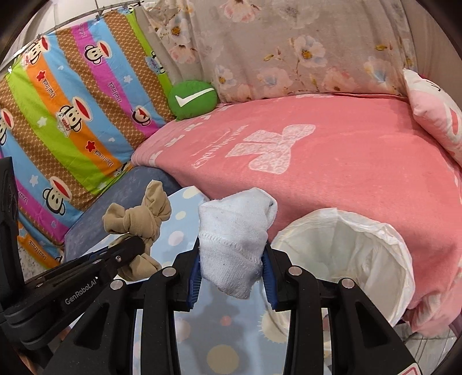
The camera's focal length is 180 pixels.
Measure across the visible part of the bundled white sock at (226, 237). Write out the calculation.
Physical span ≈ 4.0 cm
Edge pixels: (198, 231), (264, 247)
Span in pixels = √((264 - 198)² + (247 - 231)²) = 68 px
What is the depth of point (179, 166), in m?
0.648
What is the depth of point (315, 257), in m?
0.368
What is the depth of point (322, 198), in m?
0.313
